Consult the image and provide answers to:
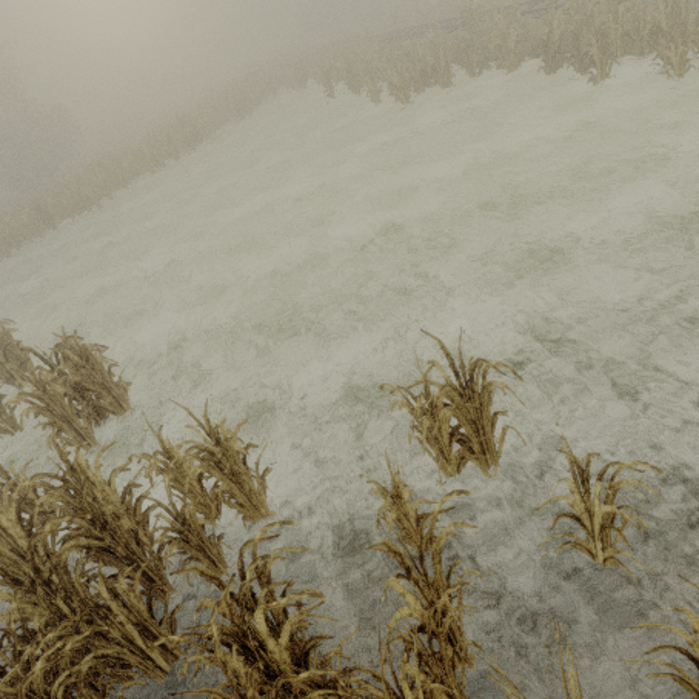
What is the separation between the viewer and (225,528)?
19.5ft

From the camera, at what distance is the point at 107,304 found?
1400 centimetres

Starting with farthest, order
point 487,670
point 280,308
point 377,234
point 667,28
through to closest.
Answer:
1. point 667,28
2. point 377,234
3. point 280,308
4. point 487,670

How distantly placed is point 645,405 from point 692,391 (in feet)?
1.52

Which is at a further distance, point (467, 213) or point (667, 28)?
point (667, 28)

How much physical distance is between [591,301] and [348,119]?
58.6 feet

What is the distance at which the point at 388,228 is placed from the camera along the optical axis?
11258mm

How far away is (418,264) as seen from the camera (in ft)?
31.1

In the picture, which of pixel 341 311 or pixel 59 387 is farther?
pixel 341 311

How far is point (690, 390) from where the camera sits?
5.22 meters

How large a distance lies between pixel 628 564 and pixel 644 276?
14.0 ft

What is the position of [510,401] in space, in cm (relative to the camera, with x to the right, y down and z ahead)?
(191, 61, 597)

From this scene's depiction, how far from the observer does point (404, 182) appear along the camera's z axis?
13220mm

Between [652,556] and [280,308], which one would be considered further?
[280,308]

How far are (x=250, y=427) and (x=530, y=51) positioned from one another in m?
17.3

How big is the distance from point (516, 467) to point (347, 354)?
11.3 feet

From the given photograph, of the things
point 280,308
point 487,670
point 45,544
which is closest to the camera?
point 487,670

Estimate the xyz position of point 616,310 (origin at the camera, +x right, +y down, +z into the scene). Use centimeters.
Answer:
(350, -53, 656)

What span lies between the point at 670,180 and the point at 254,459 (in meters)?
8.36

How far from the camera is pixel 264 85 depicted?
33625mm

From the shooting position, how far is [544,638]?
394cm
